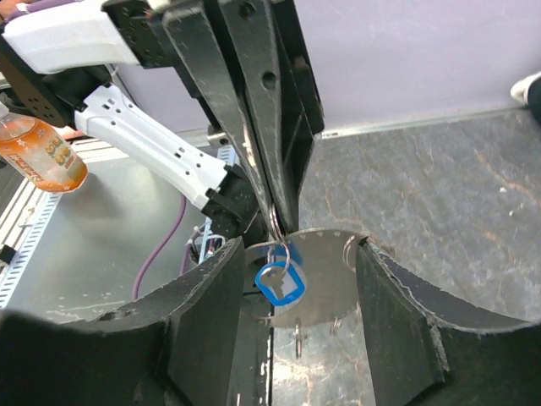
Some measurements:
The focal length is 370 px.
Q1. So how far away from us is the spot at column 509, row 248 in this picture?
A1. 50.3 centimetres

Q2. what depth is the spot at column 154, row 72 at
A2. 74.4 centimetres

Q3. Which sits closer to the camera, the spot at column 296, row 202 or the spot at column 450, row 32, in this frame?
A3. The spot at column 296, row 202

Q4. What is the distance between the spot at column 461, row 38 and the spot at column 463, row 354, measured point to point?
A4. 74.9 centimetres

